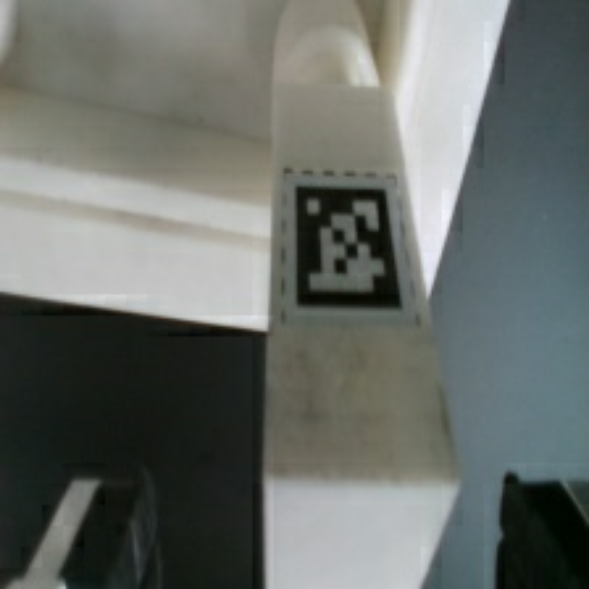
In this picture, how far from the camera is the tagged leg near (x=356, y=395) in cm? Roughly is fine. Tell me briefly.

About 7 cm.

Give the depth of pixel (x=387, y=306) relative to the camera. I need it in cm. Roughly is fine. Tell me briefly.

Around 8 cm.

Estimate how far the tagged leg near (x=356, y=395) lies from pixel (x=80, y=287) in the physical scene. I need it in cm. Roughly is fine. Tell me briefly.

Looks like 11 cm.

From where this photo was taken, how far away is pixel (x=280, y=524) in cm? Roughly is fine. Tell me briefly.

Estimated at 7 cm.

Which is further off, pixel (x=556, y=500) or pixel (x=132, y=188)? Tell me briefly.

The farther one is pixel (x=132, y=188).

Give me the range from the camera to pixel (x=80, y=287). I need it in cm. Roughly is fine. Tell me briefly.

The camera is 14 cm from pixel (x=80, y=287).

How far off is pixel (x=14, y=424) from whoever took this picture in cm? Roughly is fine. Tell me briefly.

I'd estimate 20 cm.

